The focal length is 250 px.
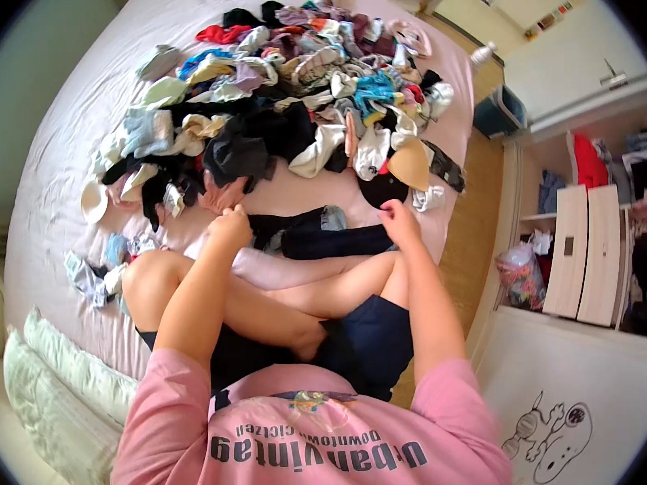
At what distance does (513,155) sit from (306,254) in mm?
1269

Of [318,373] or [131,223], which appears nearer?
[318,373]

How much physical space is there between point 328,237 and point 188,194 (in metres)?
0.330

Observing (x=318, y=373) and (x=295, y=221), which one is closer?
(x=318, y=373)

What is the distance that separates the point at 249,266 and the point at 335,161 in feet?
0.973

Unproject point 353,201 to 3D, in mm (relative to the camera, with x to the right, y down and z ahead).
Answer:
(68, -94, 558)

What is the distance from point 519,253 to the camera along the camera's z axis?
0.836 metres

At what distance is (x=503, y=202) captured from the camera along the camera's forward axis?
102.5 centimetres

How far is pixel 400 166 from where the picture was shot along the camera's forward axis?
1.743 feet

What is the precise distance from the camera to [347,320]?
45.1cm

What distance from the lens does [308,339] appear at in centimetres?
46.3

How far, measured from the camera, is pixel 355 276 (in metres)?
0.493

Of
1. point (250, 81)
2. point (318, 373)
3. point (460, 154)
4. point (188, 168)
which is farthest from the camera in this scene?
point (460, 154)

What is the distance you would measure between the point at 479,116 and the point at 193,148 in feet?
4.339

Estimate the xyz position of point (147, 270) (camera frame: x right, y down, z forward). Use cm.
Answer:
(-27.7, 4.2, 31.7)

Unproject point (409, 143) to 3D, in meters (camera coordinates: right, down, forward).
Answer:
(0.197, -0.229, 0.514)

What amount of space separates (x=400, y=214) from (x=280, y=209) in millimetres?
253

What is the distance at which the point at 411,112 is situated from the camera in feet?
1.693

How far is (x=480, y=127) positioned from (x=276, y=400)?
146.3cm

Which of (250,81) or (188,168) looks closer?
(250,81)

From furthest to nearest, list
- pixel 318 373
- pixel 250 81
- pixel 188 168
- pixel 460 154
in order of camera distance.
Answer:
pixel 460 154, pixel 188 168, pixel 250 81, pixel 318 373

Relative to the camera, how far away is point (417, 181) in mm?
551

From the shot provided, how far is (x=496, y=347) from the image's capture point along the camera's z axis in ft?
2.828
